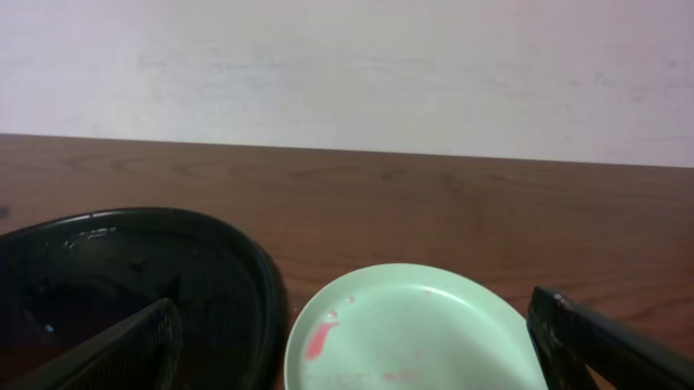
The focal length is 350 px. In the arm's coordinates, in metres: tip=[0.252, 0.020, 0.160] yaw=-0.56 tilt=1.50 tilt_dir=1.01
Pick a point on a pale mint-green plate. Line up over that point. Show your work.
Pale mint-green plate: pixel (412, 332)
Going straight down, the gripper lands: below the image
Offset right in the image: about 0.056 m
Offset up in the image: about 0.135 m
Image right, in the arm's axes = (cos(yaw), sin(yaw)) = (cos(-0.56), sin(-0.56)) = (0.847, -0.531)
Image up, in the arm's axes = (-sin(yaw), cos(yaw)) = (0.531, 0.847)
Move = offset right * image right + offset up * image up = 0.056 * (0.847, -0.531) + 0.135 * (0.531, 0.847) = (0.119, 0.085) m
Target = tip + move = (0.252, 0.020) + (0.119, 0.085) = (0.371, 0.105) m
Distance to move = sqrt(0.119^2 + 0.085^2) = 0.146 m
Lined up before the move (within 0.02 m)? 0.146 >= 0.02, so no
